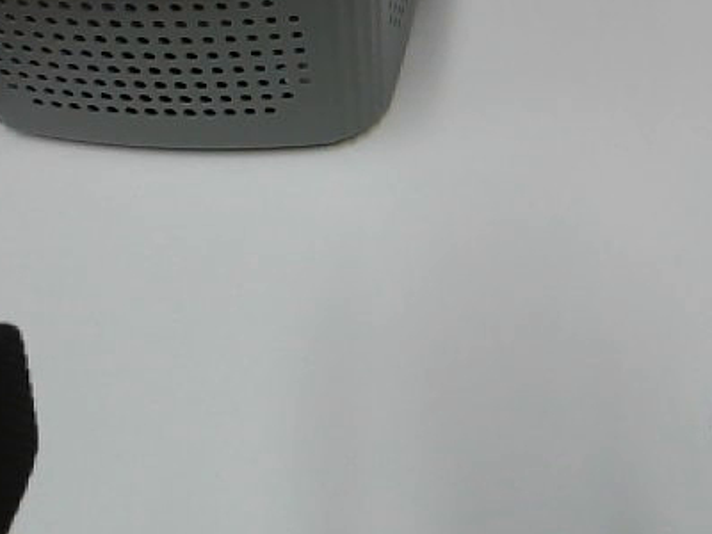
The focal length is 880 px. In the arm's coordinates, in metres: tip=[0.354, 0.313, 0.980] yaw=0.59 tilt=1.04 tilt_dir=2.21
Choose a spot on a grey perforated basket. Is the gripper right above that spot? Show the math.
Grey perforated basket: at (267, 48)
Going straight down, the gripper lands: below the picture
Offset right in the picture ≈ -0.059 m
Offset up in the picture ≈ 0.244 m
Picture right, in the arm's axes = (cos(yaw), sin(yaw)) = (cos(0.59), sin(0.59)) = (0.831, 0.556)
Picture up, in the arm's axes = (-sin(yaw), cos(yaw)) = (-0.556, 0.831)
Move = offset right × picture right + offset up × picture up = -0.059 × (0.831, 0.556) + 0.244 × (-0.556, 0.831) = (-0.185, 0.170) m
Goal = tip + move = (0.354, 0.313) + (-0.185, 0.170) = (0.169, 0.483) m
Length of the move = √((-0.185)² + 0.170²) = 0.251 m
Lined up (within 0.02 m)? 0.251 ≥ 0.02, so no
